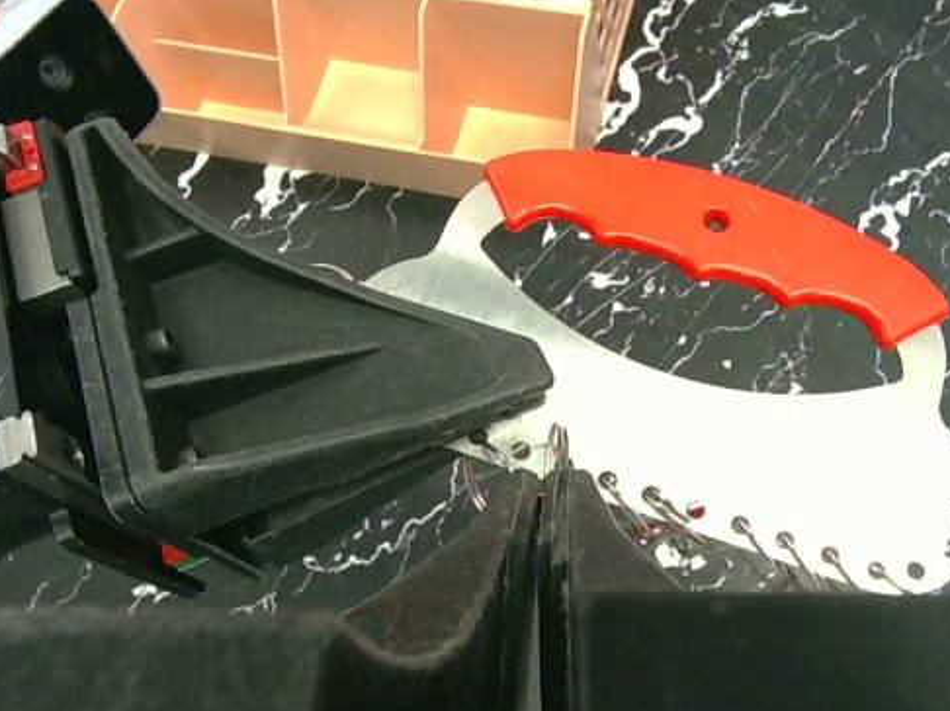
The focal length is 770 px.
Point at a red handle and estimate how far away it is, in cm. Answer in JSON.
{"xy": [716, 223], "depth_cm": 19.1}
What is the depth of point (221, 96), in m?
0.450
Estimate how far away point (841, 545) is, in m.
0.166
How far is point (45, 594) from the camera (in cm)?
39.7
